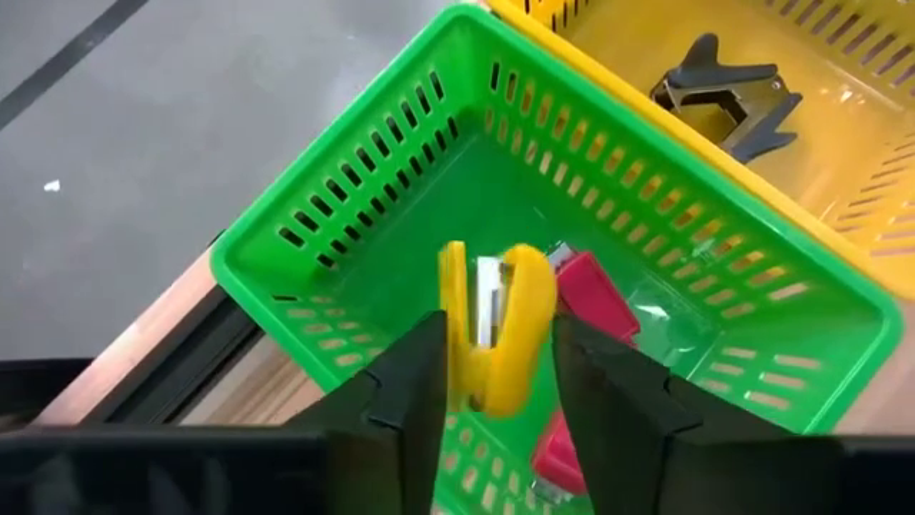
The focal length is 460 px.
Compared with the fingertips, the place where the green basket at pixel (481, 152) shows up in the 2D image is higher.
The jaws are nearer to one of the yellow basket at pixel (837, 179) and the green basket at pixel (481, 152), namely the green basket.
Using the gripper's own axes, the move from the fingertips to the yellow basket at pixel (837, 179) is 13.5 cm right, 2.5 cm up and 8.1 cm forward.
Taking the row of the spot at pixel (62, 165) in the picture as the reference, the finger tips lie below it.
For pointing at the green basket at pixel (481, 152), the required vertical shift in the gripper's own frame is up.
